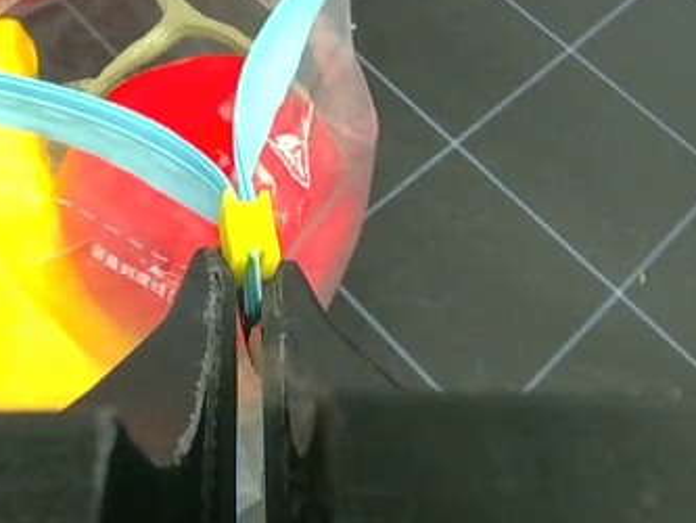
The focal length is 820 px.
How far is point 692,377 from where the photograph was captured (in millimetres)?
404

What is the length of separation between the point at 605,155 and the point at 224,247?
357mm

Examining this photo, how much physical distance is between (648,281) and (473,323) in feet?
0.316

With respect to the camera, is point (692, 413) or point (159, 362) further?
point (159, 362)

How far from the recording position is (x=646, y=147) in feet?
1.503

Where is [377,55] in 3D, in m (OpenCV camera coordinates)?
(0.016, -0.114, 0.450)

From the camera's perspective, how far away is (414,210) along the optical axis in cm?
41.2

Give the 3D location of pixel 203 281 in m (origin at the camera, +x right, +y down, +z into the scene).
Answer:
(-0.023, 0.003, 0.130)

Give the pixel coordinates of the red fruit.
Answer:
(153, 197)

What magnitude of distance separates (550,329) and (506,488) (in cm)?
37.7

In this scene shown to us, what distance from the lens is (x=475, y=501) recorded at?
0.033 m

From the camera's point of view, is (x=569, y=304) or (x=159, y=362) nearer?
(x=159, y=362)

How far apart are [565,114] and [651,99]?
5.6cm

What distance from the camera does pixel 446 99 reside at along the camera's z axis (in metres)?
0.446

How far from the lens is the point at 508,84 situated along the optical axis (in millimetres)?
459

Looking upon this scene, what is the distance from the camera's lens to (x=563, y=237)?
423mm

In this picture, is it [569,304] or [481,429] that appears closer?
[481,429]

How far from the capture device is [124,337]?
17.6 centimetres
